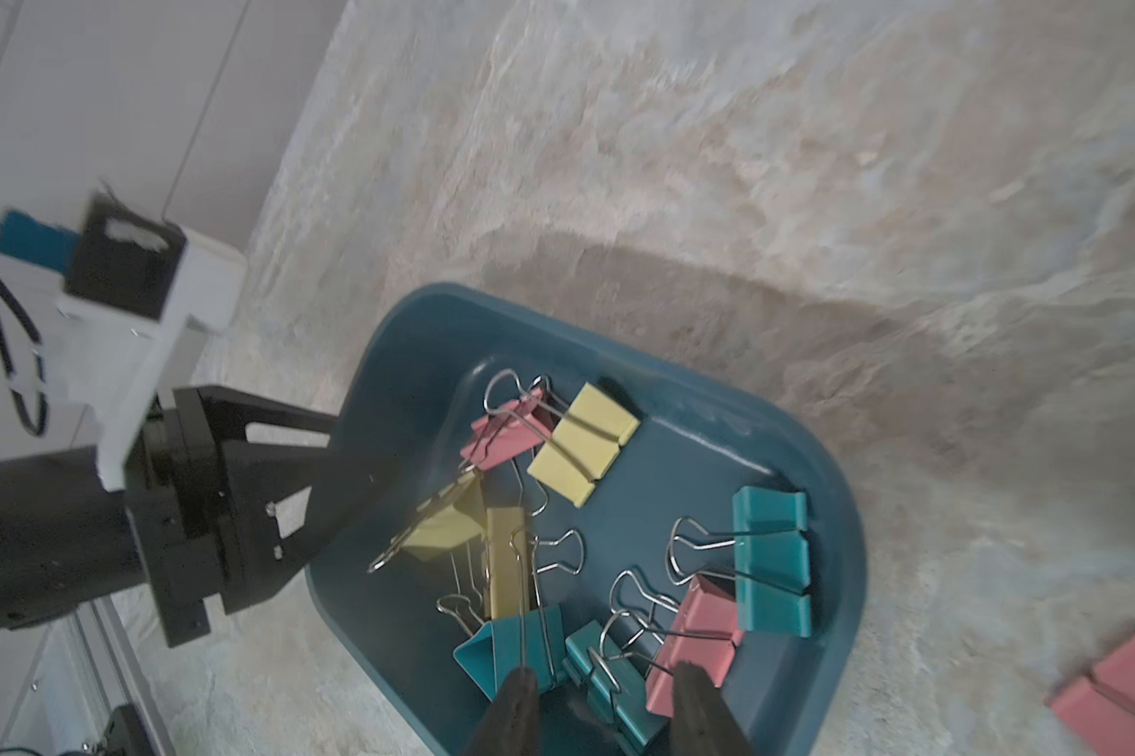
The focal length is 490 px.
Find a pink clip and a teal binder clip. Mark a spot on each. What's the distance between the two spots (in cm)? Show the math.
Pink clip: at (706, 610), depth ~ 19.7 cm
Teal binder clip: at (769, 573), depth ~ 18.7 cm
Offset in the image plane ~ 2.8 cm
Depth offset = 19.7 - 18.7 = 1.0 cm
Distance = sqrt(offset in the image plane**2 + depth offset**2) = sqrt(2.8**2 + 1.0**2) = 3.0 cm
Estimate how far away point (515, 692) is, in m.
0.084
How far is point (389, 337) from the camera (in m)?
0.257
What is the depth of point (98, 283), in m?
0.172
